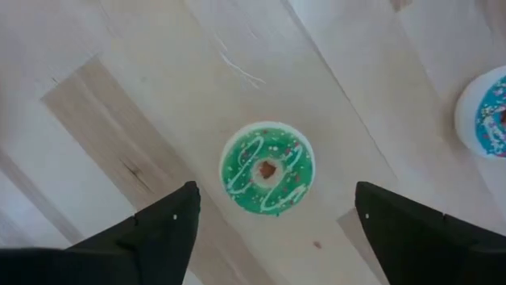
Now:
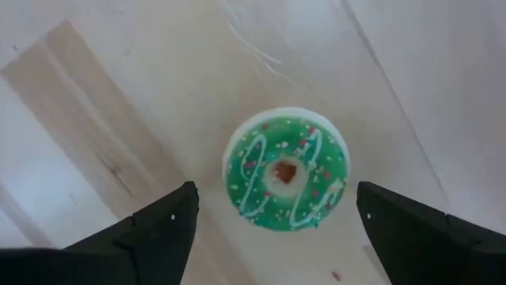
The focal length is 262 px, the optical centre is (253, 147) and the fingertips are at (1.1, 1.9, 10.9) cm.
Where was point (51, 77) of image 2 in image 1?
[82, 100]
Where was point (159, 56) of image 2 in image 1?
[168, 80]
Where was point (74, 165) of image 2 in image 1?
[100, 169]
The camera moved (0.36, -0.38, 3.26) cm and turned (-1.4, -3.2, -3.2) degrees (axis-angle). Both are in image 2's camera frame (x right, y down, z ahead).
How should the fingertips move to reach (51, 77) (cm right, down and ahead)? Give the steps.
In image 1: (82, 100)
Lens distortion: small
Corrected for the turn = (82, 100) rotated by (1.4, 3.2, 3.2) degrees = (104, 86)
Shift in x = 104 - 51 = 53 px
Pixels from centre = 104 - 253 = -149 px
Depth = (focal length · move right - pixels from centre · move ahead) / shift = (262 · 0.36 - (-149) · 3.26) / 53 = (94.32 - (-485.74)) / 53 = 580.06 / 53 = 10.9 cm
Right of the camera = (x - centre x) · depth / focal length = (51 - 253) · 10.9 / 262 = -8.4 cm
Down from the camera = (y - centre y) · depth / focal length = (77 - 147) · 10.9 / 262 = -2.9 cm
Offset = (right, down, depth) - fingertips = (-8.4, -2.9, 10.9) - (1.1, 1.9, 10.9) = (-9.5, -4.8, 0.0) cm
Between the fingers? no
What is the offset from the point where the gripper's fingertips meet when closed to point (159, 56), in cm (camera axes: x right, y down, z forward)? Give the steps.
In image 1: (168, 80)
Lens distortion: small
Corrected for the turn = (168, 80) rotated by (1.4, 3.2, 3.2) degrees = (187, 70)
Shift in x = 187 - 159 = 28 px
Pixels from centre = 187 - 253 = -66 px
Depth = (focal length · move right - pixels from centre · move ahead) / shift = (262 · 0.36 - (-66) · 3.26) / 28 = (94.32 - (-215.16)) / 28 = 309.48 / 28 = 11.1 cm
Right of the camera = (x - centre x) · depth / focal length = (159 - 253) · 11.1 / 262 = -4.0 cm
Down from the camera = (y - centre y) · depth / focal length = (56 - 147) · 11.1 / 262 = -3.9 cm
Offset = (right, down, depth) - fingertips = (-4.0, -3.9, 11.1) - (1.1, 1.9, 10.9) = (-5.1, -5.8, 0.2) cm
Between the fingers? no
